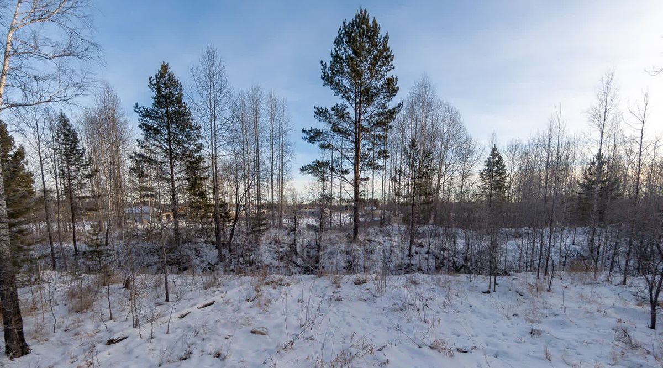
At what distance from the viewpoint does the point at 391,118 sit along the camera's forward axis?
14.7 m

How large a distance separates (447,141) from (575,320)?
21.5m

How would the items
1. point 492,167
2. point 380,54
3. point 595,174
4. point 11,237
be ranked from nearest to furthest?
1. point 11,237
2. point 380,54
3. point 595,174
4. point 492,167

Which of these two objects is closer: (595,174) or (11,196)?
(11,196)

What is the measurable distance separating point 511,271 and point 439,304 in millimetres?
7888

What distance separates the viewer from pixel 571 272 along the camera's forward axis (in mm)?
10438

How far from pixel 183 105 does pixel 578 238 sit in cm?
3412

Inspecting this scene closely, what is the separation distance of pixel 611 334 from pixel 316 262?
12996mm

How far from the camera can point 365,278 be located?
8.55 m

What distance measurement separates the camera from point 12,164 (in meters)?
5.53

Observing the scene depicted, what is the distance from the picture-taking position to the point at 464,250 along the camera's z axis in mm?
16422

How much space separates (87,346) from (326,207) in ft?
51.9

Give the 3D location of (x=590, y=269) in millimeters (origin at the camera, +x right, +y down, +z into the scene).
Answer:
(12160, 4036, 10938)

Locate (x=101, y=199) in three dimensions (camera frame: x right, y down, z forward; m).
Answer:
(-22.66, 1.55, 22.98)

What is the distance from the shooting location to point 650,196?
13086 millimetres

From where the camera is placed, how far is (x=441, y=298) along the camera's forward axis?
23.4 feet

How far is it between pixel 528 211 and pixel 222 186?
33.0 m

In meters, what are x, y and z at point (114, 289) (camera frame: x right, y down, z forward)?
(-7.28, 3.52, 7.79)

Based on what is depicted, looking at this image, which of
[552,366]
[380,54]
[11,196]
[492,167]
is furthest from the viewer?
[492,167]

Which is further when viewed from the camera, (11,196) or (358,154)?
(358,154)

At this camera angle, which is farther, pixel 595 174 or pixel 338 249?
pixel 595 174

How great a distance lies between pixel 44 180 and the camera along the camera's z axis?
15.4m

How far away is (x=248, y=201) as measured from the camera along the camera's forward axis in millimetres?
19469
